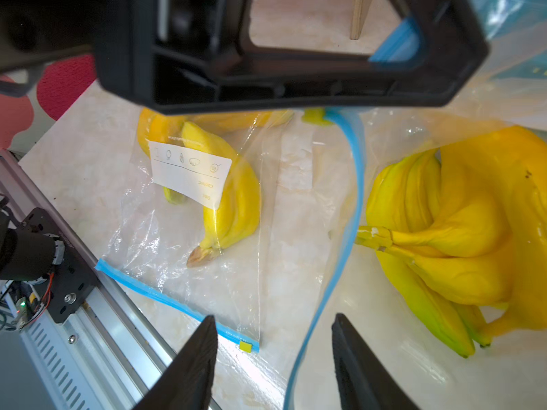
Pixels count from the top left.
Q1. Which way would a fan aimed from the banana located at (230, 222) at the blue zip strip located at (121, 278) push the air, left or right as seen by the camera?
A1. left

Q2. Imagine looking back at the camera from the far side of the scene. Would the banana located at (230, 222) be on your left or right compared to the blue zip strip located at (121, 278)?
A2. left

